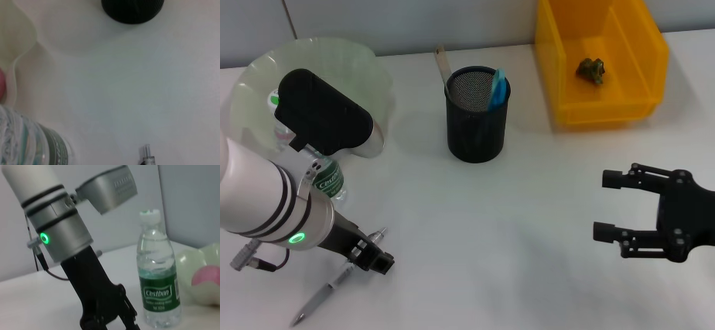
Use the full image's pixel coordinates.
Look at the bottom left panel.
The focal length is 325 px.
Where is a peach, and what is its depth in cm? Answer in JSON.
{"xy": [212, 279], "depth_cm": 52.9}
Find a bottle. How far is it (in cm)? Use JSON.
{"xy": [159, 284], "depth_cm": 48.3}
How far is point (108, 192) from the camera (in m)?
0.391
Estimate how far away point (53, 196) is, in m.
0.386
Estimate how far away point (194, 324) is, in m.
0.503
